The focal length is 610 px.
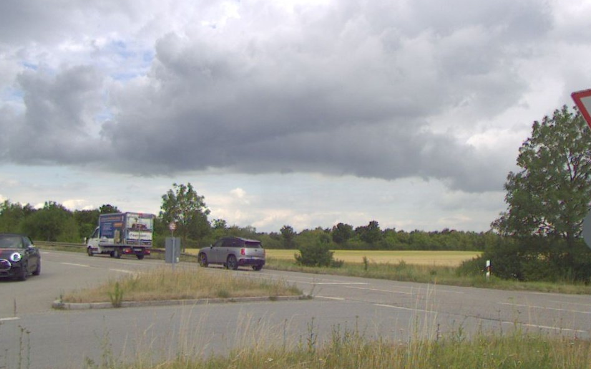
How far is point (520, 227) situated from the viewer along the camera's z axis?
101 feet

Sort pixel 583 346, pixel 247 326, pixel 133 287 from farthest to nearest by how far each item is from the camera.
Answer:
pixel 133 287 > pixel 247 326 > pixel 583 346

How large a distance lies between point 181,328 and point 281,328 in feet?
5.05

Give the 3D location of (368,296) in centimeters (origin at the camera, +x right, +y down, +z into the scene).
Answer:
(175, 259, 1467)

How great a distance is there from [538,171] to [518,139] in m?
1.90

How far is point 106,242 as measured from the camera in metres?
44.4

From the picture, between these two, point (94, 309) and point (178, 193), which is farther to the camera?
point (178, 193)

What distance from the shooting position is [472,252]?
3391 cm

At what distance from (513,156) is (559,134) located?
258 centimetres

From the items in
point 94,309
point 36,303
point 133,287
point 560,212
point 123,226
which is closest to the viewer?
point 94,309

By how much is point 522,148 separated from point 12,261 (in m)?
23.9

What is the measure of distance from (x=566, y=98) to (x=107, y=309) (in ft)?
26.8

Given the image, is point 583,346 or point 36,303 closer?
point 583,346

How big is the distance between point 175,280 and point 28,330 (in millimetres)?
5767

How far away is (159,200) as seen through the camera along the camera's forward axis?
184 ft

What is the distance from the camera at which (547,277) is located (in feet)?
81.0

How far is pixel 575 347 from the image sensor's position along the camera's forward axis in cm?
723

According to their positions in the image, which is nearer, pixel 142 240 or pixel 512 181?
pixel 512 181

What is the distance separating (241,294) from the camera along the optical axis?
536 inches

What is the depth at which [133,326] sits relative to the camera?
9.16 meters

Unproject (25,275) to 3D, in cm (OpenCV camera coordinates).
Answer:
(-823, 269, 1842)

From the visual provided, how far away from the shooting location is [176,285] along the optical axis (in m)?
13.4

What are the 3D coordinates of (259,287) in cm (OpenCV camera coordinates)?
(-84, 234, 1426)
